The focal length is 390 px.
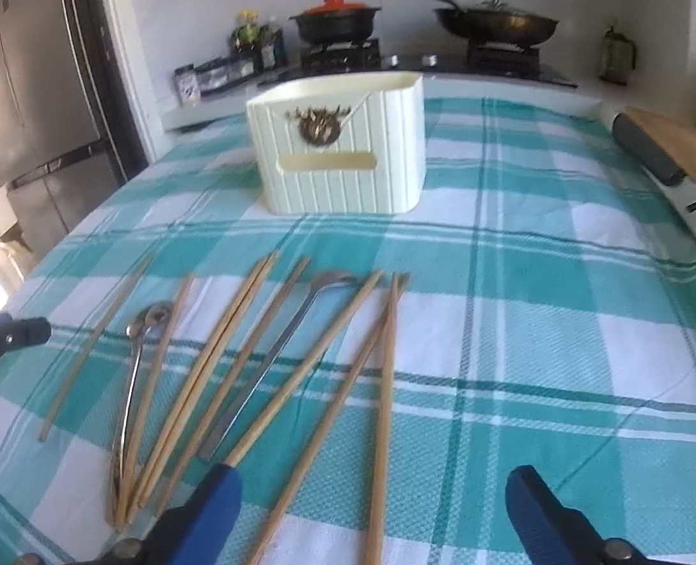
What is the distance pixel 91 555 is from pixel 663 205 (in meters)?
0.637

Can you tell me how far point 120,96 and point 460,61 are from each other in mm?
878

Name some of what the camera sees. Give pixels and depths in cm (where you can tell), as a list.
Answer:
- wok [497, 22]
- fridge [38, 88]
- cream utensil holder [340, 152]: 35.3 cm
- spoons [147, 325]: 30.0 cm

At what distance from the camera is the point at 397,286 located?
0.941 ft

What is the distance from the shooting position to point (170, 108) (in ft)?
3.071

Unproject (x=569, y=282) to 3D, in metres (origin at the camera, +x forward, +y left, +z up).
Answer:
(0.277, -0.173, 0.006)

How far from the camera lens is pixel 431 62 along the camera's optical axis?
31.78 inches

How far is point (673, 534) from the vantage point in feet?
0.383

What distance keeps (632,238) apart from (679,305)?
0.324 feet

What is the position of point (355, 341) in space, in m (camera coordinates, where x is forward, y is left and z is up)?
(0.257, -0.005, -0.039)

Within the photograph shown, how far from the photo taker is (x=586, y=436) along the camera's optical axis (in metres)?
0.176

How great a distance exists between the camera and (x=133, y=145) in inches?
35.51

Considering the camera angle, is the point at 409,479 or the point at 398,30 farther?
the point at 398,30

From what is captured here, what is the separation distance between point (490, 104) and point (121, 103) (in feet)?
2.849

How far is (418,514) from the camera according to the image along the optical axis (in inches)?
6.30

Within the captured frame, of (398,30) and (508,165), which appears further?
(398,30)

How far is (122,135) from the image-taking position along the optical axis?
2.898 feet

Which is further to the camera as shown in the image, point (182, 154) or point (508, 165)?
point (182, 154)
